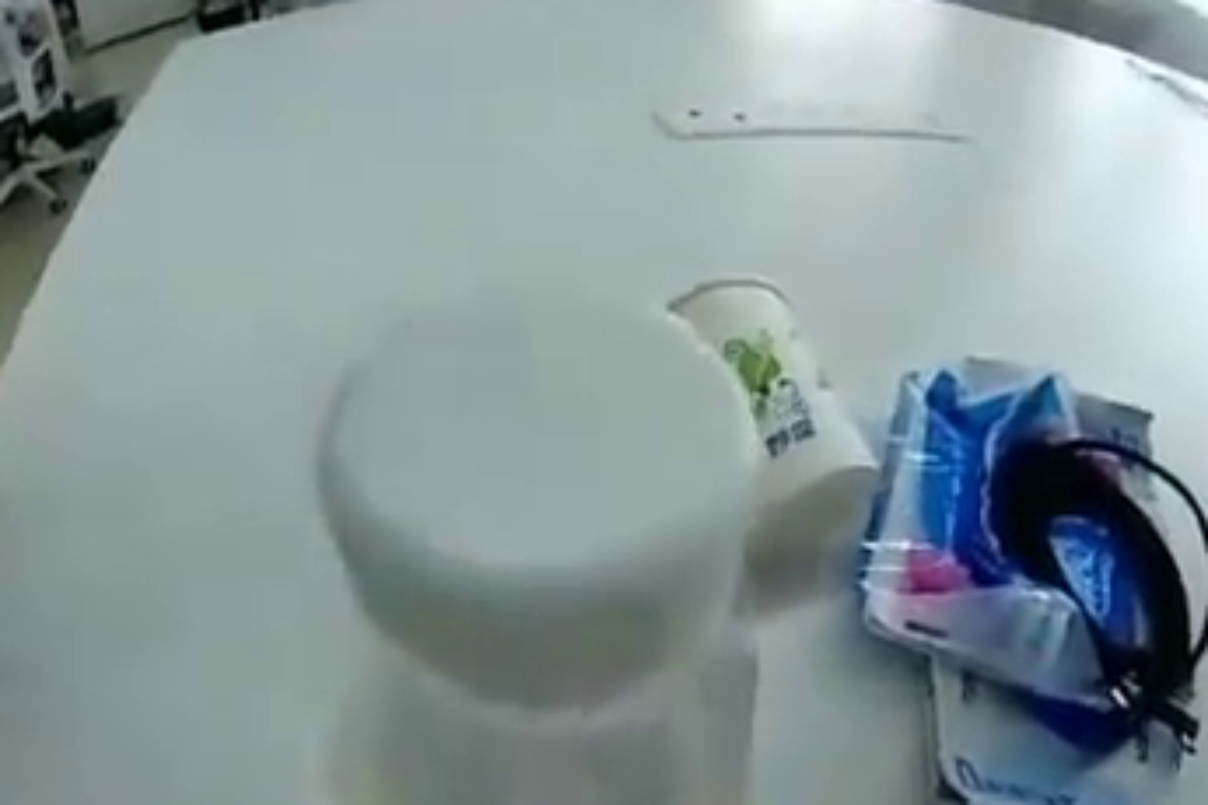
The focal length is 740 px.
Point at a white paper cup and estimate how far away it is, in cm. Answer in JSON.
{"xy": [817, 484], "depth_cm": 20.7}
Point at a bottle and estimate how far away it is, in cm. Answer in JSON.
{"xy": [537, 460], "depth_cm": 5.5}
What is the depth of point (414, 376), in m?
0.061
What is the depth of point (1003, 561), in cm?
20.3
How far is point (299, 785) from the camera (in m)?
0.201
